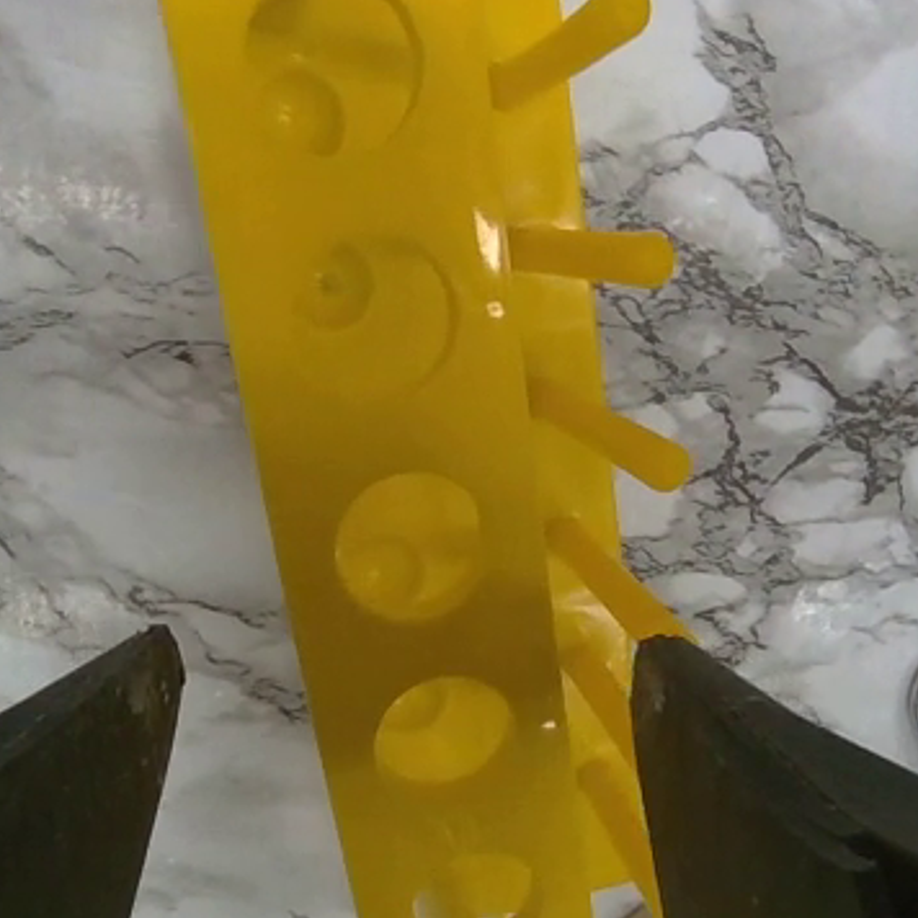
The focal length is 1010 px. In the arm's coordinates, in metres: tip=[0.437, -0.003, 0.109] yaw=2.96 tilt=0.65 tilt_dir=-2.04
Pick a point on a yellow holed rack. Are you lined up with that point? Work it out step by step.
Yellow holed rack: pixel (380, 55)
Spot straight below the gripper: (409, 660)
Gap right in the picture ≈ -0.003 m
Gap up in the picture ≈ 0.081 m
Picture right, in the arm's axes = (cos(yaw), sin(yaw)) = (cos(2.96), sin(2.96)) = (-0.984, 0.181)
Picture up, in the arm's axes = (-sin(yaw), cos(yaw)) = (-0.181, -0.984)
Move = gap right × picture right + gap up × picture up = -0.003 × (-0.984, 0.181) + 0.081 × (-0.181, -0.984) = (-0.012, -0.080) m
Target = tip + move = (0.437, -0.003) + (-0.012, -0.080) = (0.425, -0.083) m
Distance to move = √((-0.012)² + (-0.080)²) = 0.081 m
Lined up (within 0.02 m)? 0.081 ≥ 0.02, so no
